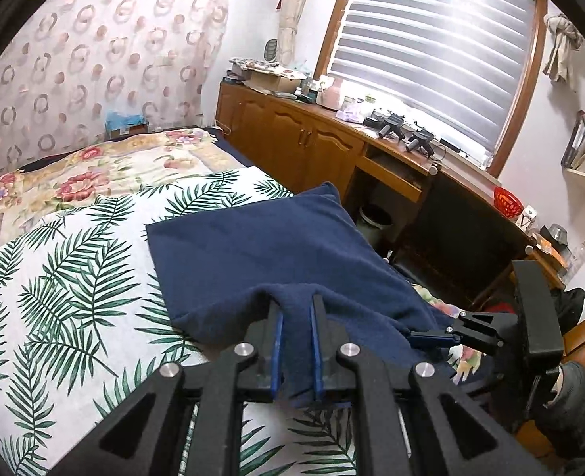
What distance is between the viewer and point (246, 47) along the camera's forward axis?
171.3cm

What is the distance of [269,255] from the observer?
0.889ft

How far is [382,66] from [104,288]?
73.10 inches

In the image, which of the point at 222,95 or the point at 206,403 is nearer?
the point at 206,403

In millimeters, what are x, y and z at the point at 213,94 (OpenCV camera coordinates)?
(-724, -1297, 1850)

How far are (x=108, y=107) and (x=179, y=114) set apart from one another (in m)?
0.642

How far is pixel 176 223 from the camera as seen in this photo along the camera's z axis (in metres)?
0.277

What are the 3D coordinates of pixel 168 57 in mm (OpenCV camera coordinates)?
(-973, -1399, 1326)

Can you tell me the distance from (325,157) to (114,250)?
1289 millimetres

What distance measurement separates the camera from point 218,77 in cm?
176.9

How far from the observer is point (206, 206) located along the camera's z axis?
0.345 m

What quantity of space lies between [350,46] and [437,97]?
780 mm

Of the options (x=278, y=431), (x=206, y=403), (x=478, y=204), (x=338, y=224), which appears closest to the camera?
(x=206, y=403)

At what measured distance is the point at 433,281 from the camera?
81.1 centimetres

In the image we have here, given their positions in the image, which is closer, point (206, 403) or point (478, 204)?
point (206, 403)

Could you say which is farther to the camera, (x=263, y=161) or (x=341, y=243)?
(x=263, y=161)

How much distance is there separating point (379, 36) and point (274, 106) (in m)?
0.948

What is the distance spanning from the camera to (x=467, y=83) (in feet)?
3.104

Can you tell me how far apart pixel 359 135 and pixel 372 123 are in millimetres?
278

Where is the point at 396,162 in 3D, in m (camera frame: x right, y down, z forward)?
(0.557, -0.409, 1.185)

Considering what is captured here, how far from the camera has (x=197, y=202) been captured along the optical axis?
13.61 inches

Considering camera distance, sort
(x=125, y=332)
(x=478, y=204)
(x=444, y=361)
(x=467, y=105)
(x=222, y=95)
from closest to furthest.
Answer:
(x=125, y=332) < (x=444, y=361) < (x=478, y=204) < (x=467, y=105) < (x=222, y=95)

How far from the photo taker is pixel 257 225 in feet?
0.986
